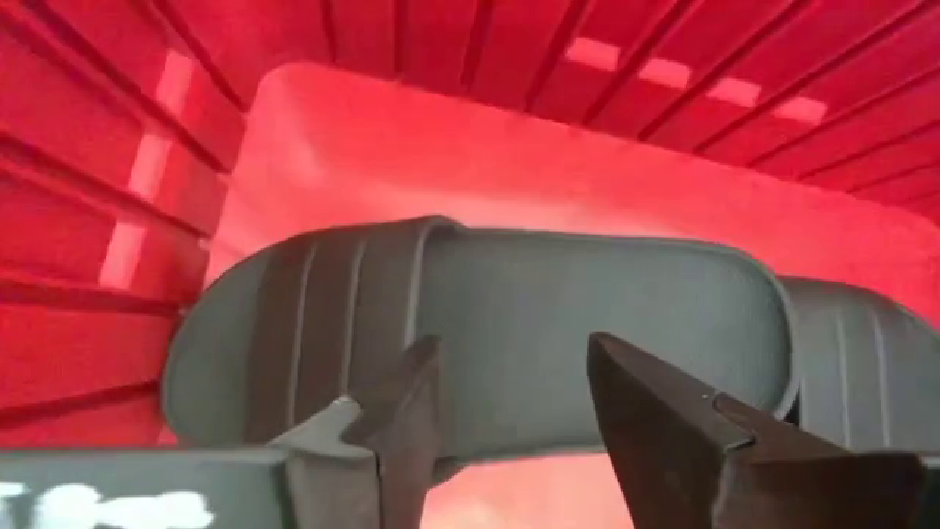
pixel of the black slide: 588,316
